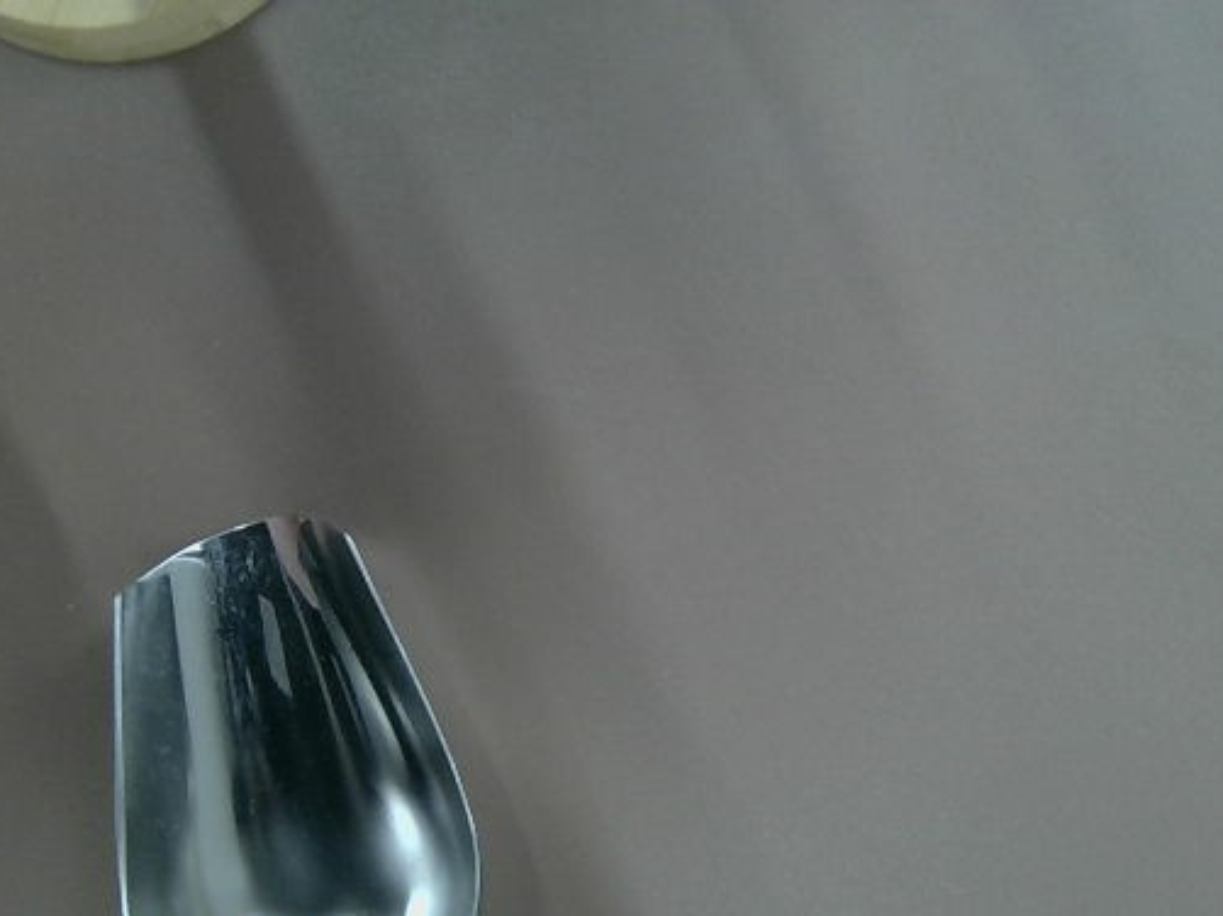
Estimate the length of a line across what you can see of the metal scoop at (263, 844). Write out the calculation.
Real size ~ 9.7 cm
Edge pixels: (118, 844), (476, 844)
Size in pixels = 476 - 118 = 358 px
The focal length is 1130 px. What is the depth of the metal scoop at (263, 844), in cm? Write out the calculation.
Distance from the camera = focal length * real size / size in pixels = 1130 * 9.7 / 358 = 30.6 cm
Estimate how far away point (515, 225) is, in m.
0.316
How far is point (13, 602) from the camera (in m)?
0.332
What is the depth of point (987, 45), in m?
0.306
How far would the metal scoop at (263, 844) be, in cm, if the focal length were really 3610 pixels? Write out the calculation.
Distance from the camera = focal length * real size / size in pixels = 3610 * 9.7 / 358 = 97.8 cm
